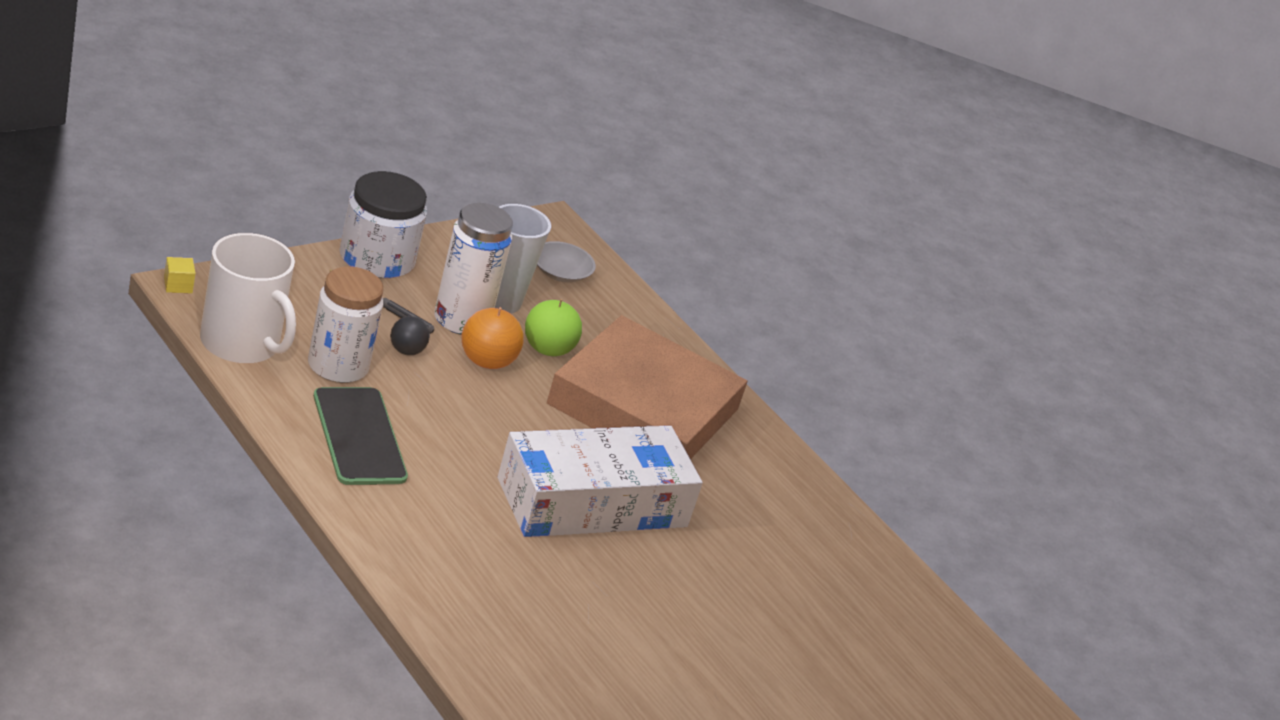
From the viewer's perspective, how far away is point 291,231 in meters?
3.63

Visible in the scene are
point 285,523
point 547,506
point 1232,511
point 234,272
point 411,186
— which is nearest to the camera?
point 547,506

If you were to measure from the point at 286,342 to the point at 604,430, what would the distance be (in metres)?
0.34

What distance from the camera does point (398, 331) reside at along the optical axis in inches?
87.89

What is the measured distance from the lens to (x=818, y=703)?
1978mm

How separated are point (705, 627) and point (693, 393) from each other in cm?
32.3

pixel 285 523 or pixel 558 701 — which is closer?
pixel 558 701

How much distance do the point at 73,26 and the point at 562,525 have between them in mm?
1926

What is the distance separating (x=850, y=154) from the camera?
436.2 cm

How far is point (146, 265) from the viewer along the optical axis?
344.7 centimetres

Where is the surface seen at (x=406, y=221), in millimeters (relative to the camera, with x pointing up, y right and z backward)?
(155, -261, -2322)

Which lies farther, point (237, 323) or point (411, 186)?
point (411, 186)

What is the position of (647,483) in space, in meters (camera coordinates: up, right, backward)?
(-0.124, 0.008, -2.081)

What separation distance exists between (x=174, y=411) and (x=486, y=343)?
1085 millimetres

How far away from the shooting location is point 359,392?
7.126 feet

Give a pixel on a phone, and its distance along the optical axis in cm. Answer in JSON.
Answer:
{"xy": [359, 436], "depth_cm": 211.5}

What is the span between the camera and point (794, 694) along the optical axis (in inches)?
77.95

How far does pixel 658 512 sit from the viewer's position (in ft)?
6.92

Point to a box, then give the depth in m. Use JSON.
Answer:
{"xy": [598, 480], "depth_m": 2.066}
